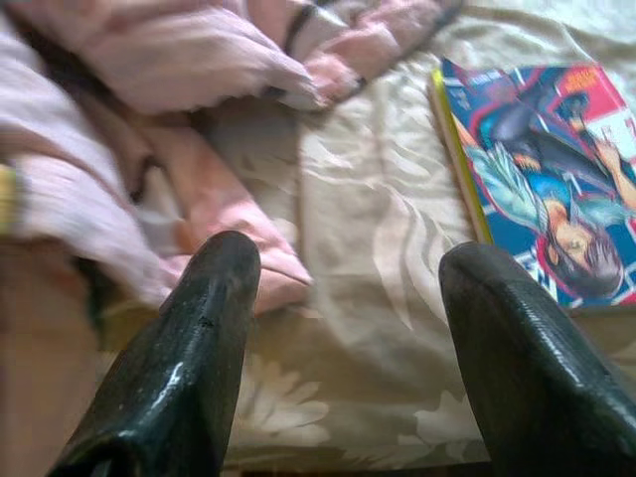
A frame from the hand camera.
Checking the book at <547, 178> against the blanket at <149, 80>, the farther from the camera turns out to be the book.
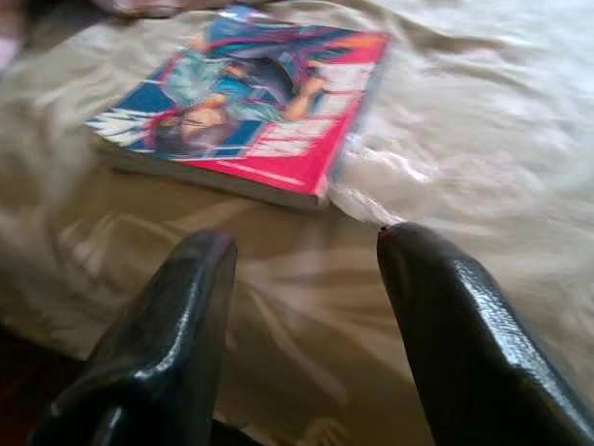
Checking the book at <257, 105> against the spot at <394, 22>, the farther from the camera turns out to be the spot at <394, 22>.
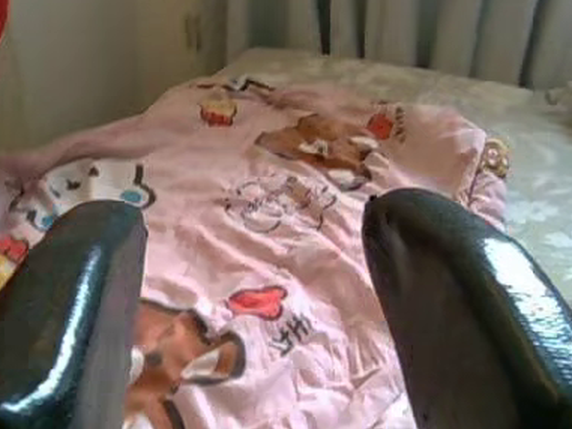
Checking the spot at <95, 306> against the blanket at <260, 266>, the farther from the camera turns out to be the blanket at <260, 266>.
